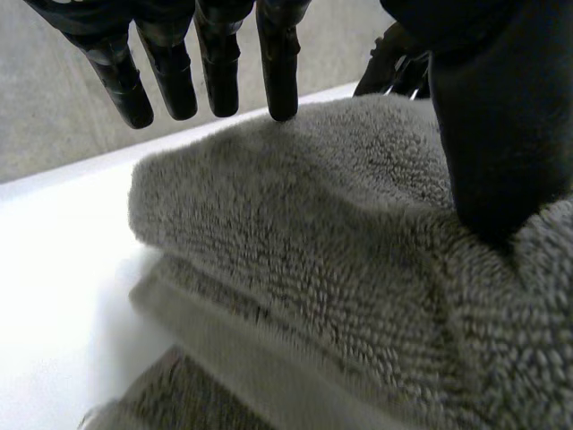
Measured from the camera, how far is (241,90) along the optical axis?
29.38 inches

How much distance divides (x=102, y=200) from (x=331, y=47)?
2.255ft

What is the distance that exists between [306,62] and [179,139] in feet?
1.241

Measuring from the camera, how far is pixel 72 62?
1.847 ft

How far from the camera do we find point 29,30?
1.720ft

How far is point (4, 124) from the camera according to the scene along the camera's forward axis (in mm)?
534

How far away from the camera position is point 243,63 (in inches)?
28.87

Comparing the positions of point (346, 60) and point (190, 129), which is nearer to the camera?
point (190, 129)

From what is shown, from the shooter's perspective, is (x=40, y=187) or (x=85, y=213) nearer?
(x=85, y=213)

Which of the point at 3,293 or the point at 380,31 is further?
the point at 380,31

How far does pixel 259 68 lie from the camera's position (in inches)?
29.74

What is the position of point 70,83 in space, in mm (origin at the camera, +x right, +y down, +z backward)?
(-355, -220, -569)

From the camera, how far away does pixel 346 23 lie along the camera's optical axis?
0.864 m

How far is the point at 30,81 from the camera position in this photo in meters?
0.539

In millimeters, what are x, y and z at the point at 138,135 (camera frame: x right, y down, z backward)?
(-277, -153, -650)

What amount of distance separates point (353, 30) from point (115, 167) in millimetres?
686
